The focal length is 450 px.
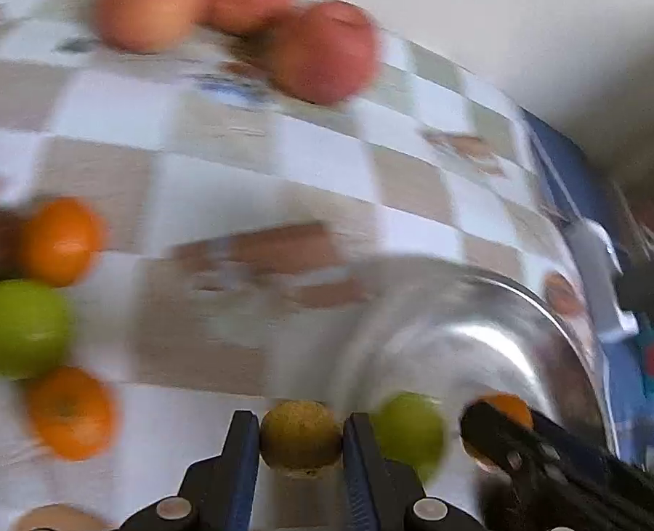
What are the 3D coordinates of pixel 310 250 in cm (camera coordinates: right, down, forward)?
(-0.9, -0.8, 24.1)

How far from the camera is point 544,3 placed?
38.1 cm

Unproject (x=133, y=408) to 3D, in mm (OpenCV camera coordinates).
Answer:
(-81, 59, 168)

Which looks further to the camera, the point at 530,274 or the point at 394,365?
the point at 530,274

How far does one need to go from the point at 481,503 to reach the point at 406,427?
94 millimetres

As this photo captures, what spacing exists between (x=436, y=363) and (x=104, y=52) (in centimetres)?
28.8

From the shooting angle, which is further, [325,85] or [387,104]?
[387,104]

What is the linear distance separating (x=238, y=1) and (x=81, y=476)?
0.31 m

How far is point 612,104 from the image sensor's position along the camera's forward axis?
49.3 cm

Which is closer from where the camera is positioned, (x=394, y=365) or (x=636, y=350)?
(x=394, y=365)

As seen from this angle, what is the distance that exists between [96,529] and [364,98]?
1.117 feet

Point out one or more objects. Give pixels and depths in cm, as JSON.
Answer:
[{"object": "small yellow-brown fruit", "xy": [301, 439], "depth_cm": 11.4}]

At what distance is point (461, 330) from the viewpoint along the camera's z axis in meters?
0.27

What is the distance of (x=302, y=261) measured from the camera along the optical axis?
23.6 centimetres

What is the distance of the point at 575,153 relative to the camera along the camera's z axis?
54.3 cm

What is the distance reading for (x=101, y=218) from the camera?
0.643ft

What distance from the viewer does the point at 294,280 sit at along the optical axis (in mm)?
230

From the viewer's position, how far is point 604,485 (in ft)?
0.45
